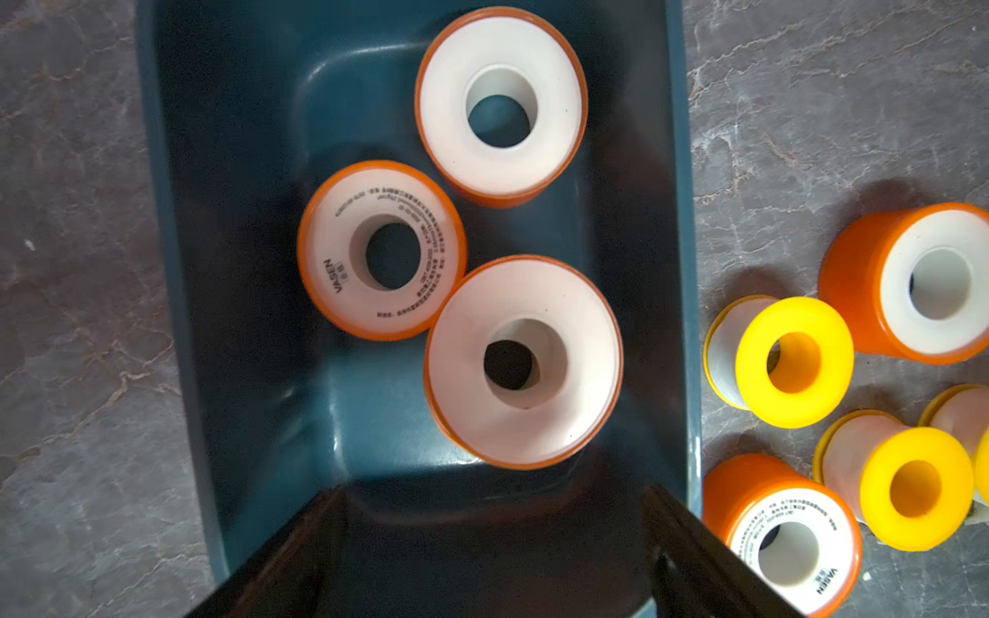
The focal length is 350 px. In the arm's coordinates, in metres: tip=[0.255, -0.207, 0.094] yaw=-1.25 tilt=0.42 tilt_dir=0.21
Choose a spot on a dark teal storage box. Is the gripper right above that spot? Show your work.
Dark teal storage box: at (165, 214)
Where the gripper would land: (487, 454)
Error right in the image: about -0.099 m
Error up in the image: about 0.076 m
Image right, in the arm's axes = (cos(yaw), sin(yaw)) = (cos(-1.25), sin(-1.25)) = (0.315, -0.949)
Image up, in the arm's axes = (-sin(yaw), cos(yaw)) = (0.949, 0.315)
Move = error right * image right + error up * image up = -0.099 * (0.315, -0.949) + 0.076 * (0.949, 0.315) = (0.041, 0.118) m
New position = tip + move = (0.255, -0.207) + (0.041, 0.118) = (0.296, -0.089) m
Distance to move = sqrt(0.041^2 + 0.118^2) = 0.125 m
Lined up (within 0.02 m)? 0.125 >= 0.02, so no
